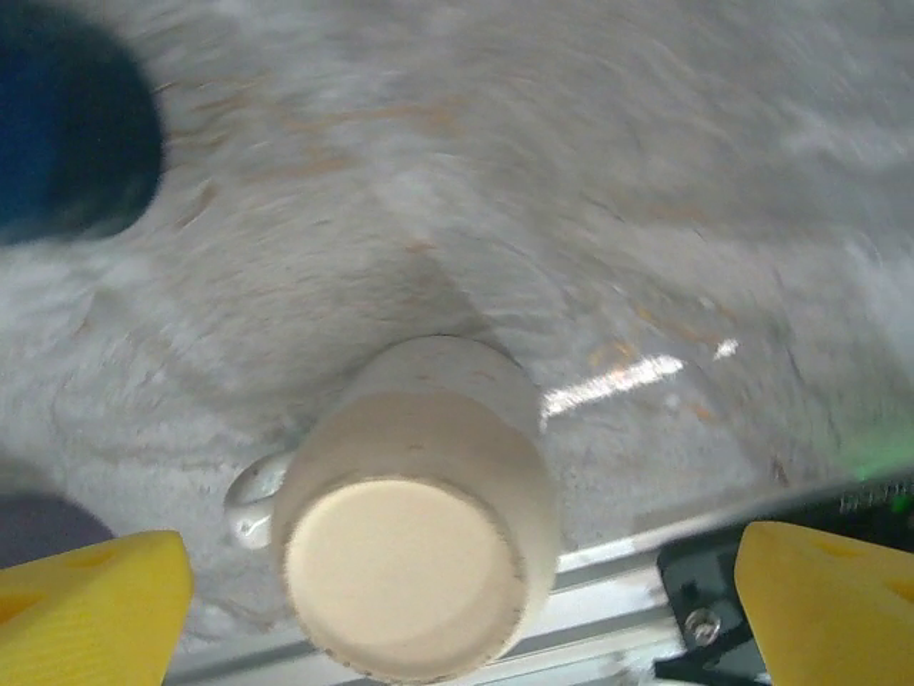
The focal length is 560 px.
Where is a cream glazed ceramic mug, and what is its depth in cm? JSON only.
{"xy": [407, 530], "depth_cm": 14.3}
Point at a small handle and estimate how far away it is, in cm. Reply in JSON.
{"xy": [250, 500], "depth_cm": 20.2}
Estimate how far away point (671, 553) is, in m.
0.243
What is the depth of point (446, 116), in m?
0.204
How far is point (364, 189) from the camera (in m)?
0.214
